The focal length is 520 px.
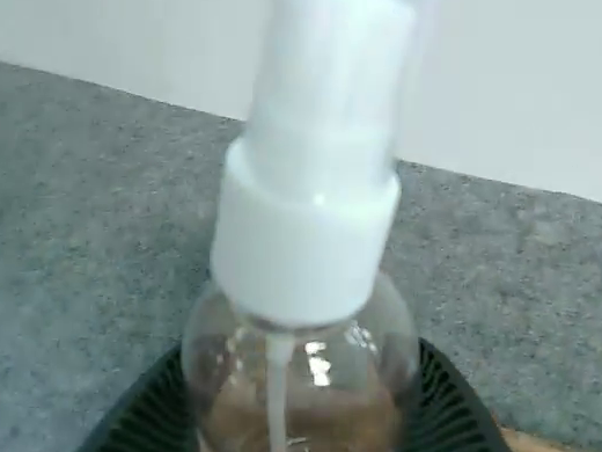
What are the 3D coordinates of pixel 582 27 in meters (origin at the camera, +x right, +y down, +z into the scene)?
(0.114, -0.080, 0.209)

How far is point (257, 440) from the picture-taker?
99 mm

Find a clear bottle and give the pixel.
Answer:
(301,393)

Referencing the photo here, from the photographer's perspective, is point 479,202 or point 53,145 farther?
point 53,145

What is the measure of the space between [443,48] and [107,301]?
0.188 m

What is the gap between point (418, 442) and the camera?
89mm

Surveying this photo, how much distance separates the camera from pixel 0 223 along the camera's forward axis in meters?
0.268

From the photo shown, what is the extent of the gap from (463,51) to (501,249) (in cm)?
9.1

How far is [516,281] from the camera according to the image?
222 mm

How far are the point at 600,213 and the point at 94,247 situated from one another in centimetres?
24.2

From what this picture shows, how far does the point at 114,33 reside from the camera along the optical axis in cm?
32.2

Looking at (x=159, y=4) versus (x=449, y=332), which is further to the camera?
(x=159, y=4)

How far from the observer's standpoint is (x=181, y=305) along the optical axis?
0.740ft

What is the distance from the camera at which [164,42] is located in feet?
1.014

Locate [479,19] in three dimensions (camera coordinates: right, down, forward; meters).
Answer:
(0.077, -0.089, 0.224)

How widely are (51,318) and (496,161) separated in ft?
0.721

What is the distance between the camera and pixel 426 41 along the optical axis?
24.0 cm

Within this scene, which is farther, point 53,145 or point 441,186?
point 53,145
